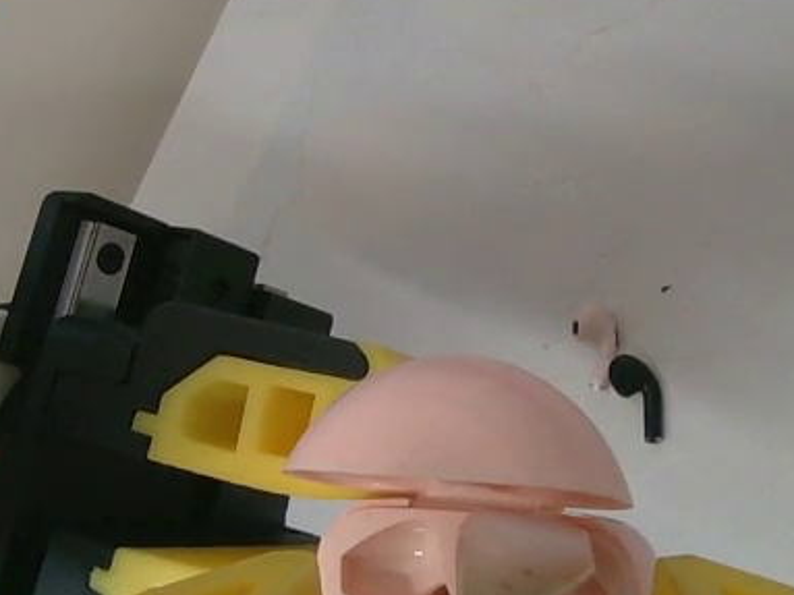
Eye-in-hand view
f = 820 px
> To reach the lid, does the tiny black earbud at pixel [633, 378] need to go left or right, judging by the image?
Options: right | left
left
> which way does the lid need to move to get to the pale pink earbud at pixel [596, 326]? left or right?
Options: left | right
right
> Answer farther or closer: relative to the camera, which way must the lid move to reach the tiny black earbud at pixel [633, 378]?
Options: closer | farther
farther
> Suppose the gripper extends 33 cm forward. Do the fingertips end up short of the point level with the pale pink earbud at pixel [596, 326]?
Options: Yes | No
No
